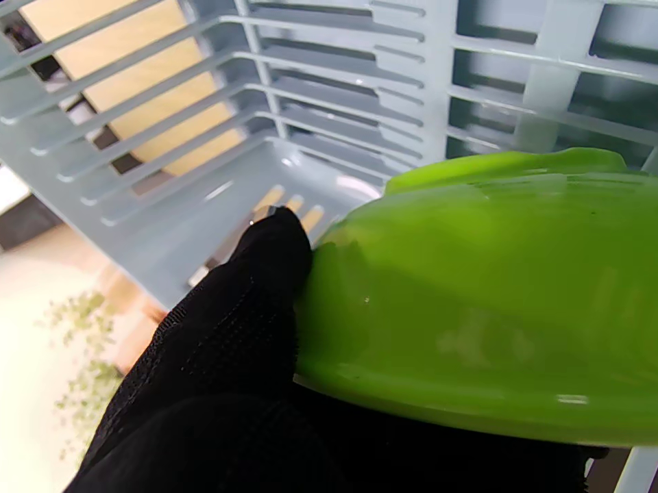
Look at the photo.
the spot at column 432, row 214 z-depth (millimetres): 93
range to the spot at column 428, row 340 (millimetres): 82
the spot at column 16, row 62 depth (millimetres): 179
